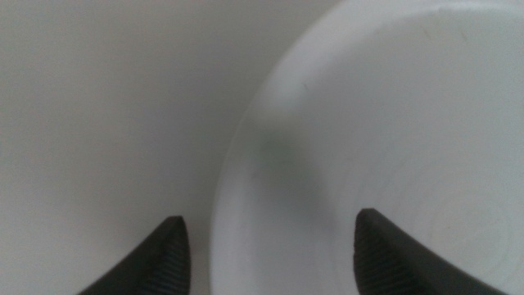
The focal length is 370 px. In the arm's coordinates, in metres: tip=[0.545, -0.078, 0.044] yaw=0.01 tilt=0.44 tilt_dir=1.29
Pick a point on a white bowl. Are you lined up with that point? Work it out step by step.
White bowl: pixel (381, 128)
Going straight down, the gripper lands at: (273, 233)
Offset right in the picture ≈ 0.041 m
Offset up in the picture ≈ 0.036 m
Picture right, in the arm's axes = (cos(yaw), sin(yaw)) = (cos(0.01), sin(0.01)) = (1.000, 0.010)
Picture up, in the arm's axes = (-sin(yaw), cos(yaw)) = (-0.010, 1.000)
Move = offset right × picture right + offset up × picture up = 0.041 × (1.000, 0.010) + 0.036 × (-0.010, 1.000) = (0.041, 0.036) m
Target = tip + move = (0.545, -0.078) + (0.041, 0.036) = (0.586, -0.042) m
Length of the move = √(0.041² + 0.036²) = 0.055 m
Lined up (within 0.02 m)? 0.055 ≥ 0.02, so no
